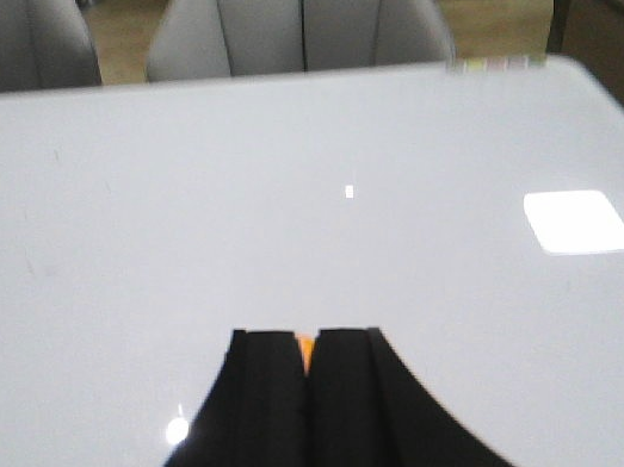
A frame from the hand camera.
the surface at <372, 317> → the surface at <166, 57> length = 0.597 m
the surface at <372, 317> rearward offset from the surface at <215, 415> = 0.378 m
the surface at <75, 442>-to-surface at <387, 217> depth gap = 0.162 m
